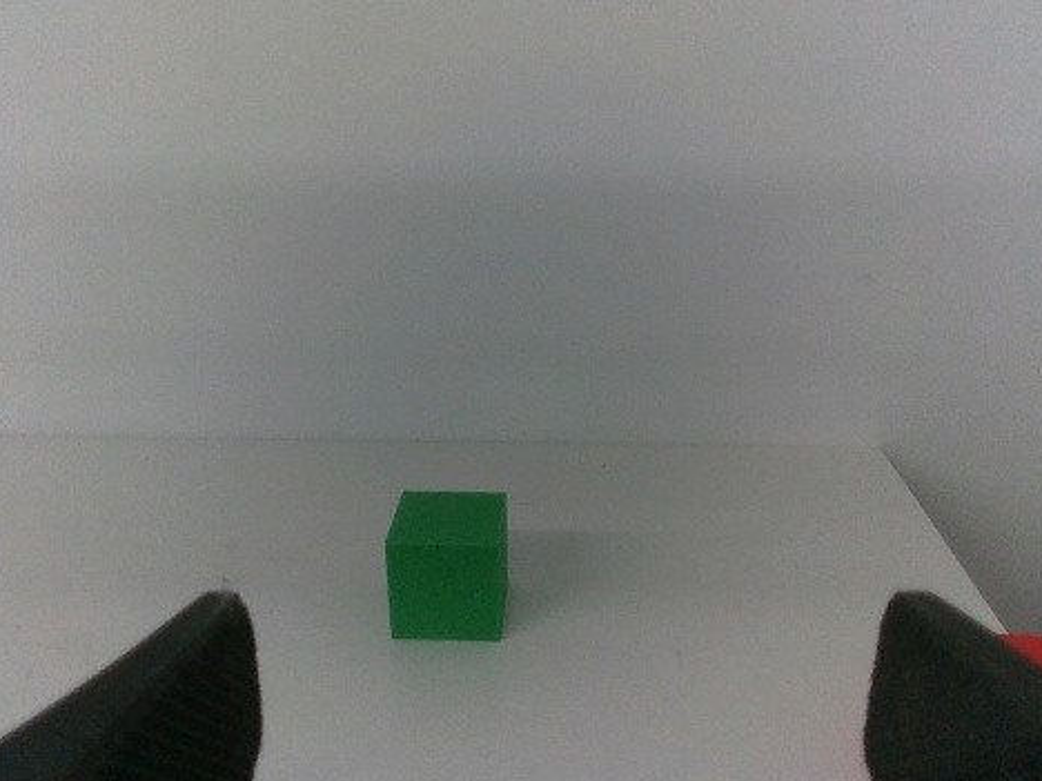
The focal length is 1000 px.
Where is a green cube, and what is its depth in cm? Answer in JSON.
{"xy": [446, 546], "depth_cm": 45.0}
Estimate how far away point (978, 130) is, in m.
0.594
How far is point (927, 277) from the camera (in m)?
0.626
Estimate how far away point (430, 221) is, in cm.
61.6
